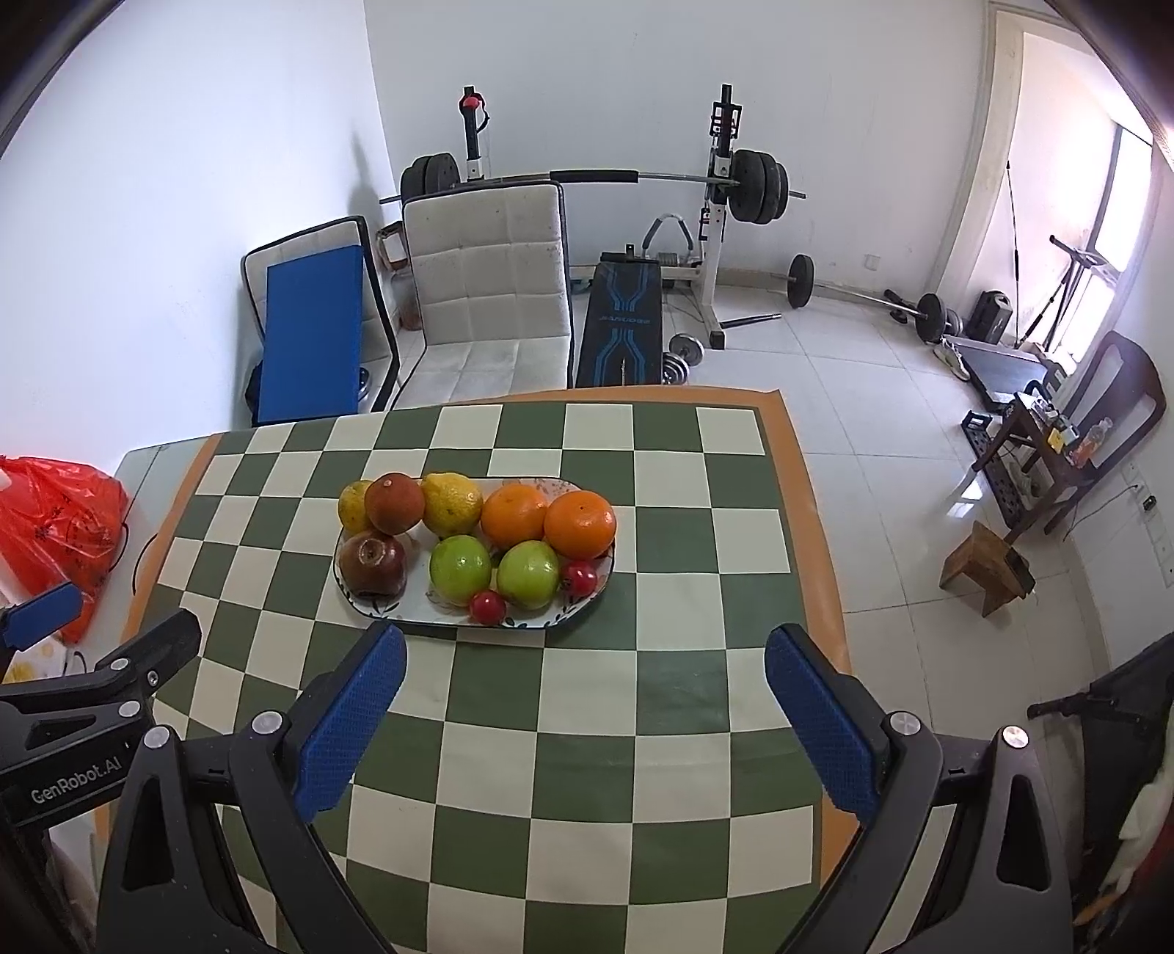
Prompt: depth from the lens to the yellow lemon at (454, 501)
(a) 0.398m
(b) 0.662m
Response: a

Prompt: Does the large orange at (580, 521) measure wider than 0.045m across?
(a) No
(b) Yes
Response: b

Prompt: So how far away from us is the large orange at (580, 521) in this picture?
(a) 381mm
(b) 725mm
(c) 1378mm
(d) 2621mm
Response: a

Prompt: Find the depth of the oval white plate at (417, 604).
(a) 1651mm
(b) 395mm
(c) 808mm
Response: b

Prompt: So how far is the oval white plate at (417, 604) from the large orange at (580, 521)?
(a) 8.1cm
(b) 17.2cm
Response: b

